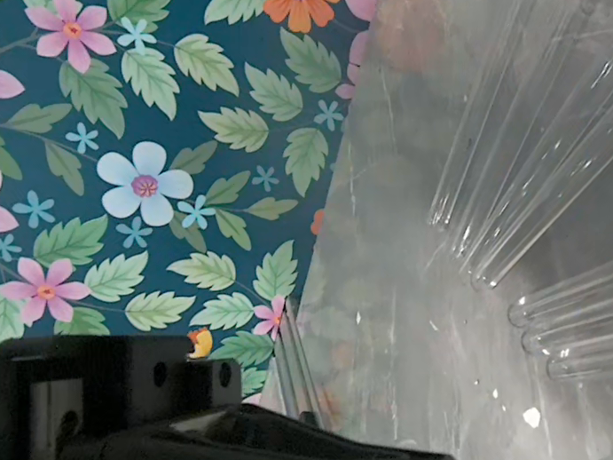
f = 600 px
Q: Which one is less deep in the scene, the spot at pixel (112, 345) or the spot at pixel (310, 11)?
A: spot at pixel (112, 345)
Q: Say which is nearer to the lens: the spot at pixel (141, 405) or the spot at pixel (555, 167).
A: spot at pixel (141, 405)
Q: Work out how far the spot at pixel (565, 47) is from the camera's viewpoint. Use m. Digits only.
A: 0.280
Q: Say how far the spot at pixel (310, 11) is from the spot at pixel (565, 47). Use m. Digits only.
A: 0.457
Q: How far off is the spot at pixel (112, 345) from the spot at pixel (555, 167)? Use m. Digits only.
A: 0.195
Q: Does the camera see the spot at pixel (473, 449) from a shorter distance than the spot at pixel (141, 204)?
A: Yes
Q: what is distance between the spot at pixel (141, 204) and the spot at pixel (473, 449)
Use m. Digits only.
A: 0.546
